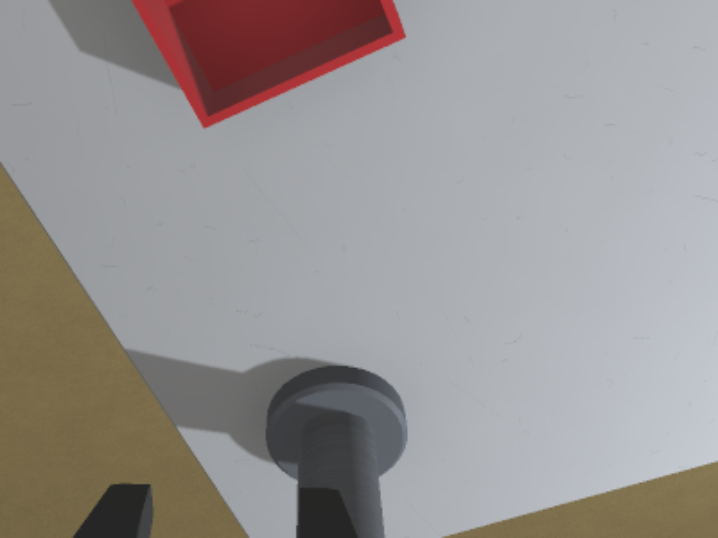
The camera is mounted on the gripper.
How far is pixel (483, 78) from me, looking through this camera, in metres? Answer in JSON. -> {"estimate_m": 0.442}
Can you see whether pixel (232, 445) or pixel (105, 52) is farther from the camera? Answer in JSON. -> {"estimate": "pixel (232, 445)"}
Estimate depth: pixel (638, 137). Measure in metres. Answer in JSON. -> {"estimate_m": 0.464}
What's the depth of pixel (490, 298) in this frame, in metres? Answer in JSON. -> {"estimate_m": 0.512}
Could you work out the distance between pixel (483, 78) and pixel (679, 384), in metres? Answer in JSON. -> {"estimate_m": 0.248}
the depth at pixel (679, 384), in metres? Answer in JSON. -> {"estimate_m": 0.555}
At what distance from the camera does pixel (501, 257) appear, in metres? Answer in JSON. -> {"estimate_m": 0.498}
